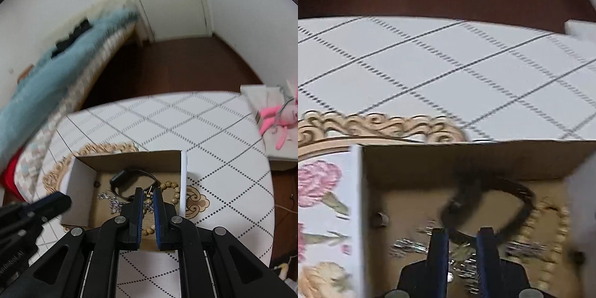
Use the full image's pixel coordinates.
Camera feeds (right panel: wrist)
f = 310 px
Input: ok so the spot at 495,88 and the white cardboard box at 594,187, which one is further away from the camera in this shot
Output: spot at 495,88
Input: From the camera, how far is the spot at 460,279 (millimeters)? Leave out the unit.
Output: 214
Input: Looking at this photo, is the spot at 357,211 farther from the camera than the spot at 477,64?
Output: No.
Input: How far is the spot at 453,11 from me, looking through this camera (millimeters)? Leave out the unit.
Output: 1000
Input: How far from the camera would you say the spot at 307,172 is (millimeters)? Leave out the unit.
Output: 231
